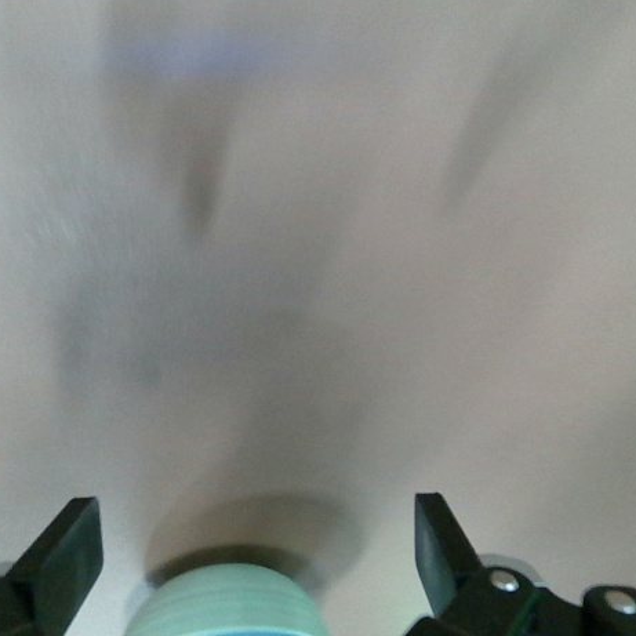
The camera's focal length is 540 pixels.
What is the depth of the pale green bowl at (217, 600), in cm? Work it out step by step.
True span ≈ 8.4 cm
Opposite edges: (146, 600), (312, 600)
Apparent span = 312 − 146 = 166 px
Distance = focal length × true span ÷ apparent span = 540 × 8.4 ÷ 166 = 27.3 cm
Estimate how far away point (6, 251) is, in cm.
18.8
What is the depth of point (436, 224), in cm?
20.4
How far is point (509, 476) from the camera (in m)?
0.30
